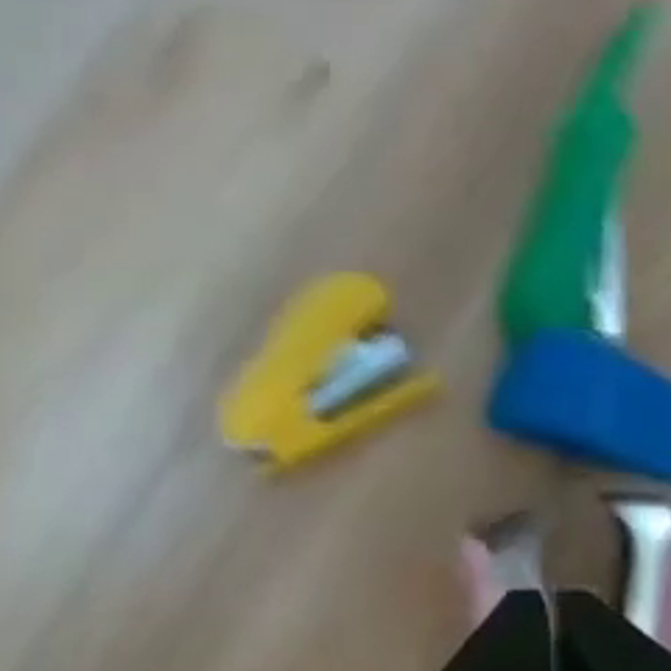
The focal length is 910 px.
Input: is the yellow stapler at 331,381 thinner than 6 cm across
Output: yep
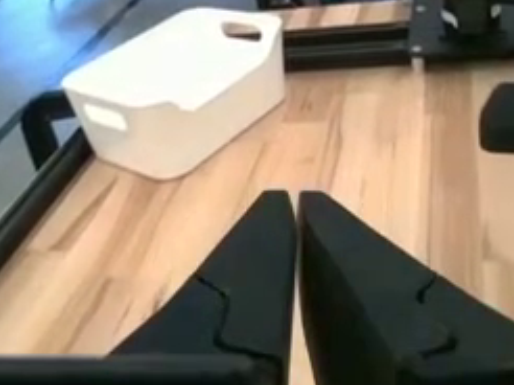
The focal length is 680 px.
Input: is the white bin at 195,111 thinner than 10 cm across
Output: nope
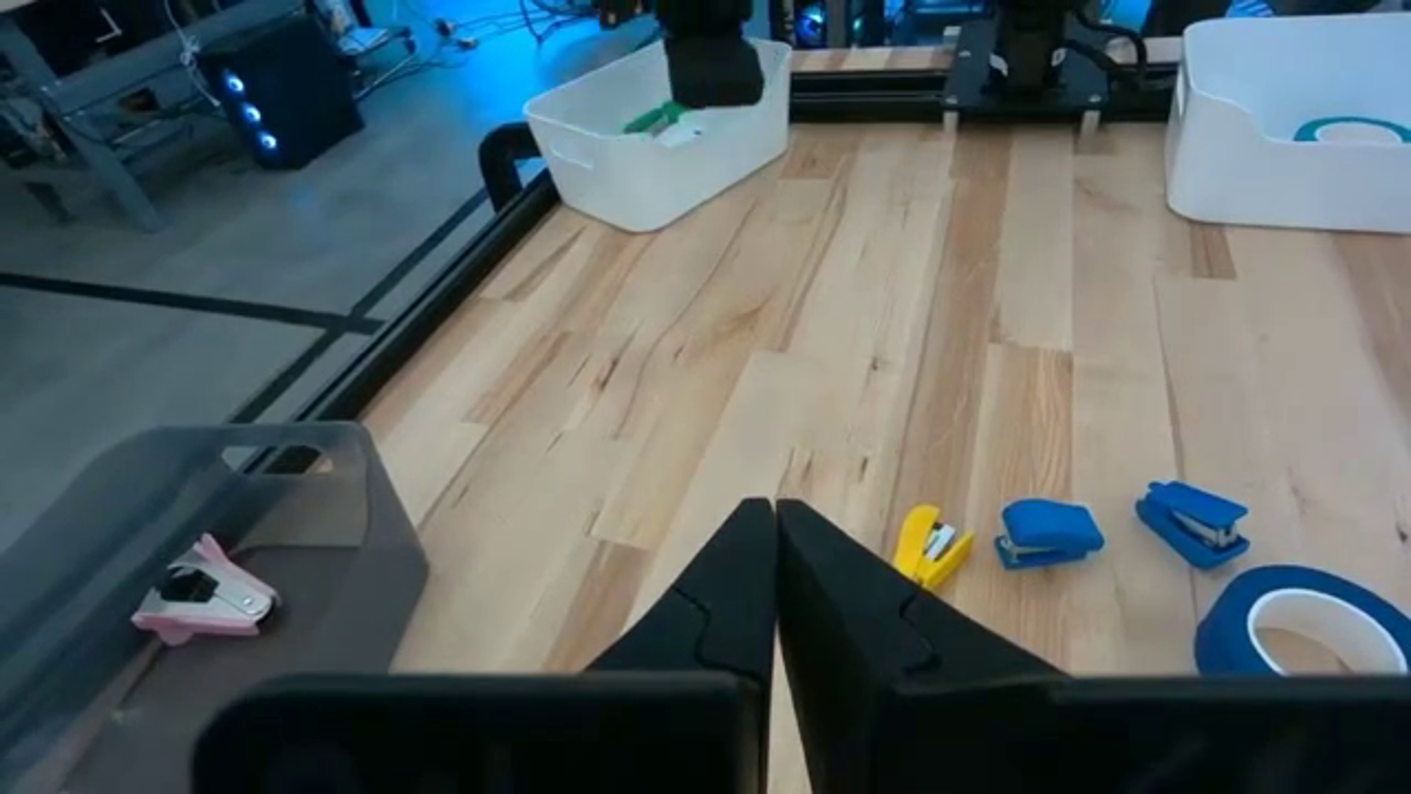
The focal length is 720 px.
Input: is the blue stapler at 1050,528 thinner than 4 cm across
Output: yep
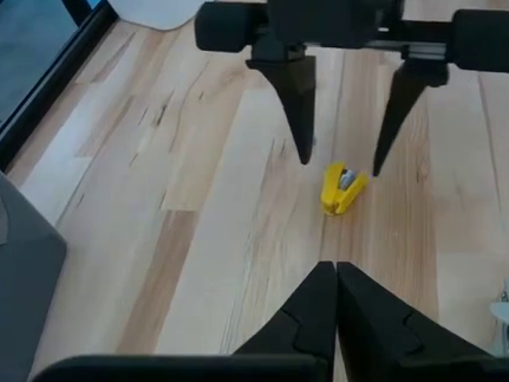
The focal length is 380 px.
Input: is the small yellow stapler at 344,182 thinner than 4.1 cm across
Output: yep
